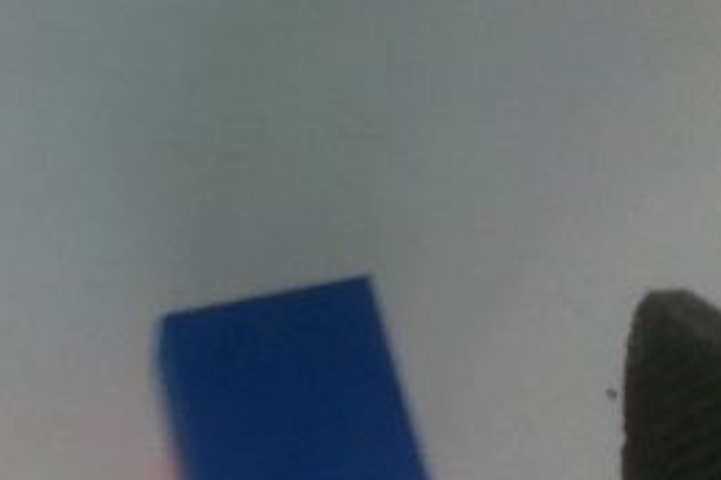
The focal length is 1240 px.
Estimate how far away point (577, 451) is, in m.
0.413
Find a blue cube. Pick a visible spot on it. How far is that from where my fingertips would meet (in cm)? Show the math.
Where the fingertips would meet: pixel (251, 398), depth ~ 11.9 cm
Blue cube: pixel (280, 388), depth ~ 26.5 cm
Forward = object depth - fingertip depth = 26.5 - 11.9 = 14.6 cm
Right of the fingertips ~ 1.1 cm
Down from the fingertips ~ 3.6 cm
Distance = sqrt(forward**2 + right**2 + down**2) = sqrt(14.6**2 + 1.1**2 + 3.6**2) = 15.1 cm
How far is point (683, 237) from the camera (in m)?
0.446
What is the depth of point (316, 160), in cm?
45.0
